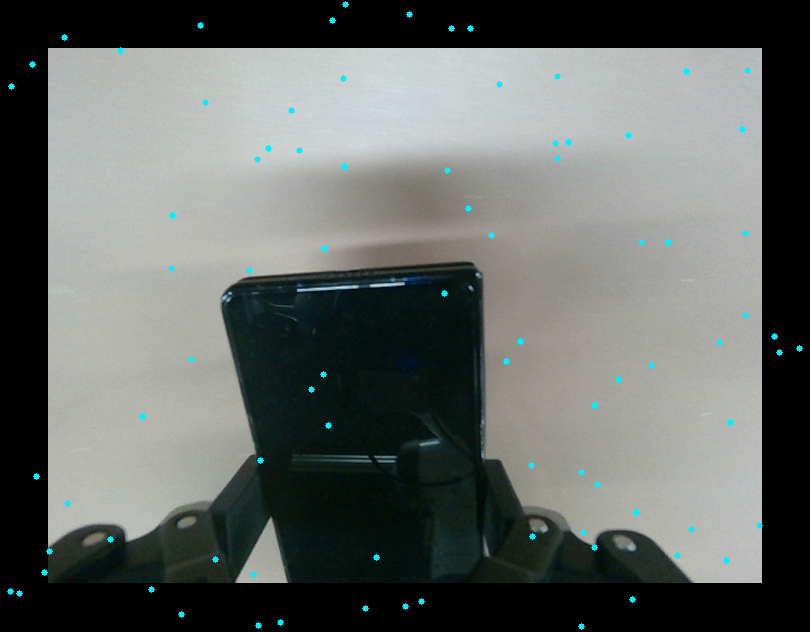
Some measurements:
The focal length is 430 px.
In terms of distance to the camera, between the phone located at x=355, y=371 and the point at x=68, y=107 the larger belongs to the point at x=68, y=107.
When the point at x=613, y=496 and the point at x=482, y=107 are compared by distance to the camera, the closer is the point at x=482, y=107.
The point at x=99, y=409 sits 10.2 inches from the camera.
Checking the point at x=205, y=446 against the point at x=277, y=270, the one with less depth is the point at x=277, y=270.
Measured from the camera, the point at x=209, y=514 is 4.5 inches away.
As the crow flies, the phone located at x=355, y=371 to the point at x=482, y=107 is 5.5 inches.
